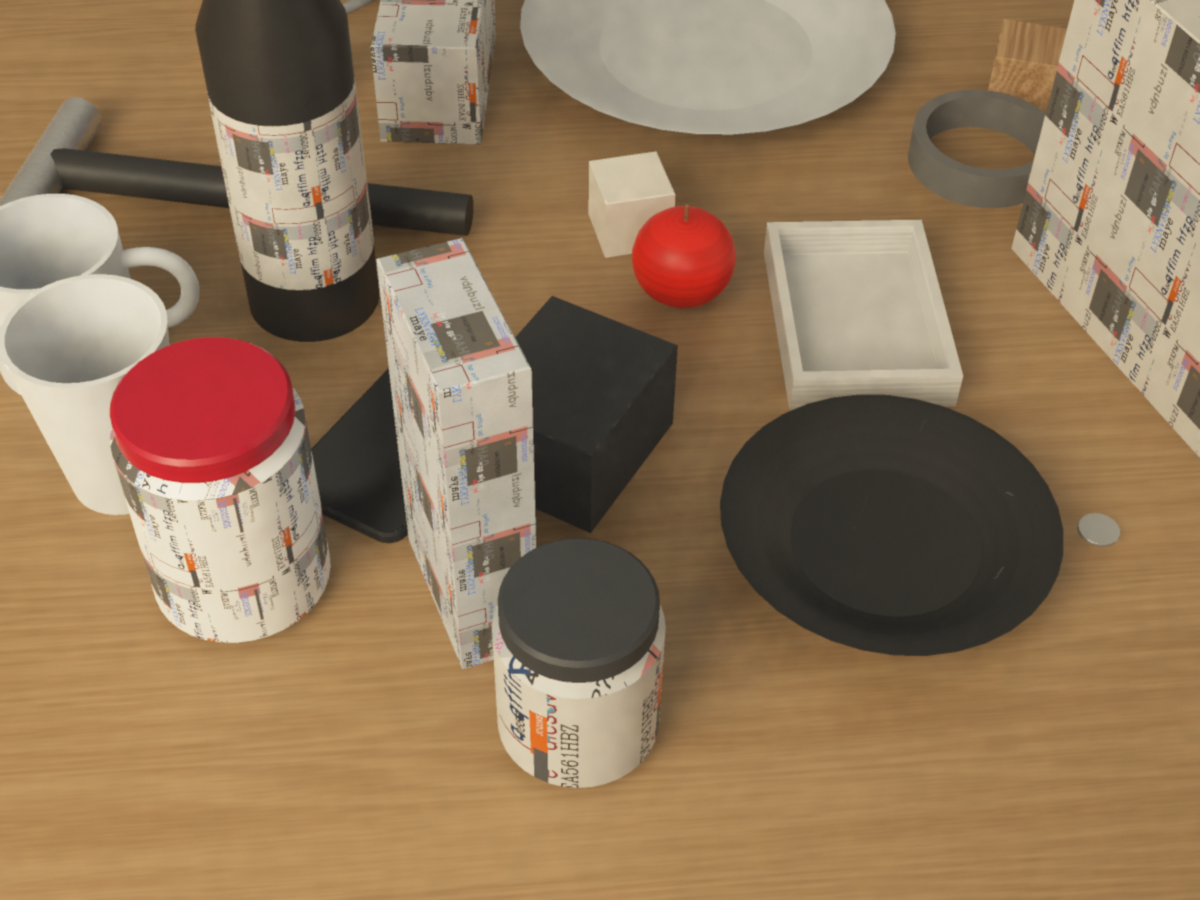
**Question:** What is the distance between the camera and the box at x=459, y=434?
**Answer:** 674 millimeters, roughly.

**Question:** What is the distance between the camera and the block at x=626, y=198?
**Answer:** 968 millimeters, roughly.

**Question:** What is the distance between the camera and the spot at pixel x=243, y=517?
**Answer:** 732 millimeters, roughly.

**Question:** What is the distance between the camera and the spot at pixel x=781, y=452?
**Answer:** 868 millimeters, roughly.

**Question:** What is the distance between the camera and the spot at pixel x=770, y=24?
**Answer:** 1161 millimeters, roughly.

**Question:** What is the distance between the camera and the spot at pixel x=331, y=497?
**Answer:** 854 millimeters, roughly.

